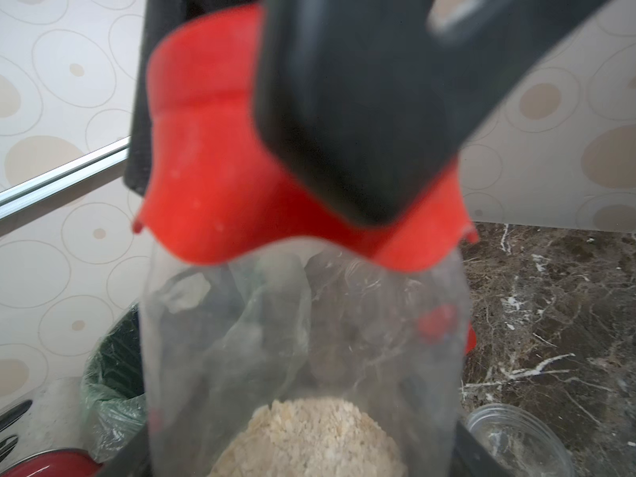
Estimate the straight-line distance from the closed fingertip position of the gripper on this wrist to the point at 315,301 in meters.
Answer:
0.041

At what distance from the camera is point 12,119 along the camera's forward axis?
36.8 cm

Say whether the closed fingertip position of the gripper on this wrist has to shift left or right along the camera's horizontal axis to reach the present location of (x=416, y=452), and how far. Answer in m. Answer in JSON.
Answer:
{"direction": "right", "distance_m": 0.029}

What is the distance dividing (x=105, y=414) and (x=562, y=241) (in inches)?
26.98

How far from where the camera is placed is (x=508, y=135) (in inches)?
22.56

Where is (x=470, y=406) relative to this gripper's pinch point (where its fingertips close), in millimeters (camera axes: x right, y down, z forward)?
(195, 146, 251)

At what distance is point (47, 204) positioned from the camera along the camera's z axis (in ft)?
1.323

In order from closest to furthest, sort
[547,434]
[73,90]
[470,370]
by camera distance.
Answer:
[547,434] → [470,370] → [73,90]

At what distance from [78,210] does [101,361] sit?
1.013 ft

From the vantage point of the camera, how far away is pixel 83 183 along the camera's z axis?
1.414ft

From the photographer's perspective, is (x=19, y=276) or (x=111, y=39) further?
(x=111, y=39)

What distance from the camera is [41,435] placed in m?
0.290

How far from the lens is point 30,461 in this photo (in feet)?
0.873

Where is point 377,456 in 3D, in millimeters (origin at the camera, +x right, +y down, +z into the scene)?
(9, 32, 43)

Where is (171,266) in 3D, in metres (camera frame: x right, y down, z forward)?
(-0.040, 0.007, 0.070)

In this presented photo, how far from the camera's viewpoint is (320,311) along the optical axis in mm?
70

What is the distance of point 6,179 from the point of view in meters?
0.369

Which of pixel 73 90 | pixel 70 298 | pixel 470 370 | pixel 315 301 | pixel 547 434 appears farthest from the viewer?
pixel 70 298

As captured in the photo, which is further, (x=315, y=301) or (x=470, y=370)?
(x=470, y=370)

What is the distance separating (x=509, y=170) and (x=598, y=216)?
0.167 metres

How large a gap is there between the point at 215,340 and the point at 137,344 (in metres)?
0.329

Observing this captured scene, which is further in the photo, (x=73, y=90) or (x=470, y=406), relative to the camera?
(x=73, y=90)

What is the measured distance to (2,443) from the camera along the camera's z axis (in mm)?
288

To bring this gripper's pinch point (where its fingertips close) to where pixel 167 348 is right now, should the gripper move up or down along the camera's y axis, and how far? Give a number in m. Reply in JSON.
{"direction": "up", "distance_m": 0.028}

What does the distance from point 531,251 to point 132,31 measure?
31.81 inches

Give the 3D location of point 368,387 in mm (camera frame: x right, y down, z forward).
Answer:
(11, 32, 62)

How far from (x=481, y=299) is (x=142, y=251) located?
626 millimetres
